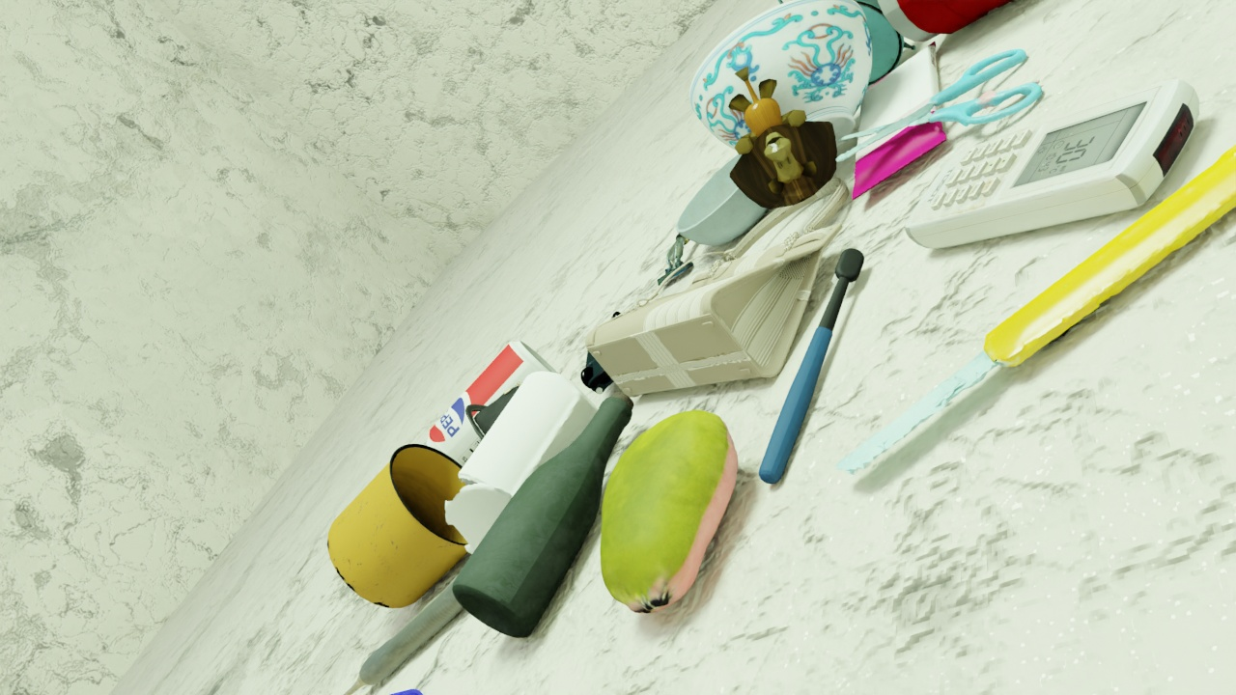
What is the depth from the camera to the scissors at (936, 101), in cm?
56.8
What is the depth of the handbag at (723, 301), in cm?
62.0
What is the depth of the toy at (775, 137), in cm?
61.3
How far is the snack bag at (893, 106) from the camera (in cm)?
64.0
